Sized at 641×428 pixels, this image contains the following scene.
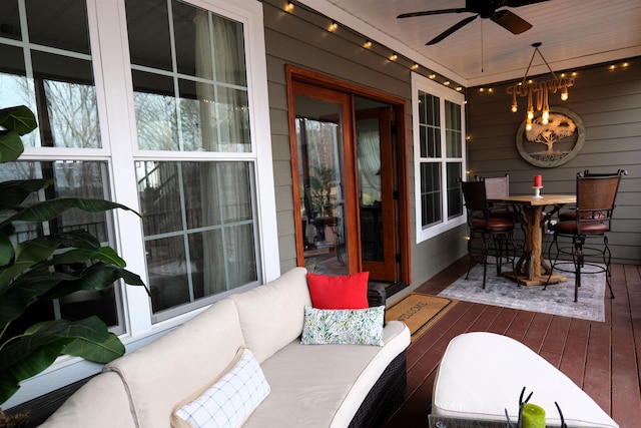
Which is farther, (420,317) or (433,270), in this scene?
(433,270)

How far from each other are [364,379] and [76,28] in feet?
6.85

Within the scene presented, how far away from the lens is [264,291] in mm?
2160

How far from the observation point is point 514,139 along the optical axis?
5.75 metres

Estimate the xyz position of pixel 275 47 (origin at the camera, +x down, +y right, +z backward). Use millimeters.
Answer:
(-1170, -314, -2676)

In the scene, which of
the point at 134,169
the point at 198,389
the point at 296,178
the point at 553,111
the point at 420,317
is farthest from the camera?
the point at 553,111

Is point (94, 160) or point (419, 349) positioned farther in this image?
point (419, 349)

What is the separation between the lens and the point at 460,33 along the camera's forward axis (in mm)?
3979

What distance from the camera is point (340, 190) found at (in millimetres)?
3689

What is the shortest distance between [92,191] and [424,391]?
2.24 meters

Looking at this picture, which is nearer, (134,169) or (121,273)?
(121,273)

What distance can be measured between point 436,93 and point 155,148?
4.09 metres

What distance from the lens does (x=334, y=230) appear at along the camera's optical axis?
3658mm

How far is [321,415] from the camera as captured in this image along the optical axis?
1535 millimetres

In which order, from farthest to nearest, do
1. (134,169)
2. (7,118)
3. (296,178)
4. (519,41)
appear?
(519,41)
(296,178)
(134,169)
(7,118)

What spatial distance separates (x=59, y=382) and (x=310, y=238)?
6.94ft

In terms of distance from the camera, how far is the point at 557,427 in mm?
1415

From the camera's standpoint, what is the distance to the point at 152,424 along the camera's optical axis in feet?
4.37

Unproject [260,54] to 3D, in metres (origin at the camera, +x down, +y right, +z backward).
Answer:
(-1.07, -0.40, -2.55)

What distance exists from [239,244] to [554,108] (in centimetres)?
515

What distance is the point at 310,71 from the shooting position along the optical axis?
2.99 m

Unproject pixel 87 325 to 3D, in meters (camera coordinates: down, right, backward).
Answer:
(0.32, -0.67, -1.09)

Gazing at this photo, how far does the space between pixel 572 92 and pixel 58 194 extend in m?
6.14
